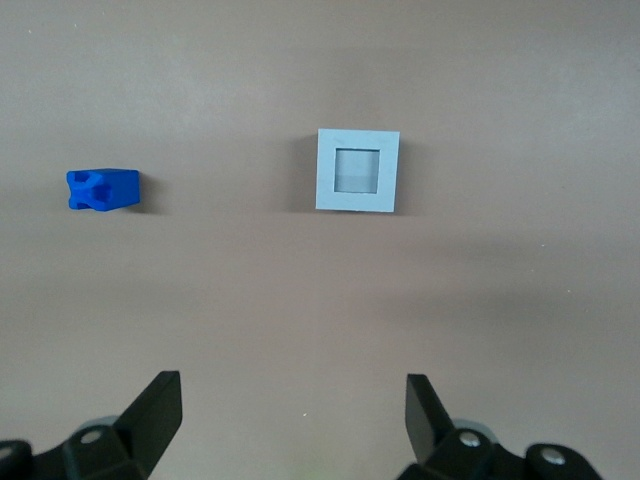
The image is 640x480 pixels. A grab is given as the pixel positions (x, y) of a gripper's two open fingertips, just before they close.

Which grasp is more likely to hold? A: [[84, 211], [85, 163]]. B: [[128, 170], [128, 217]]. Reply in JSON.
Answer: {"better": "A", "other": "misses"}

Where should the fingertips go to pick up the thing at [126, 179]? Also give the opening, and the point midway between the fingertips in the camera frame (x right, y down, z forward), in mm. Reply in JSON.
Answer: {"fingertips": [[95, 214], [99, 163]], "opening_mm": 64, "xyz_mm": [-280, -63, 471]}

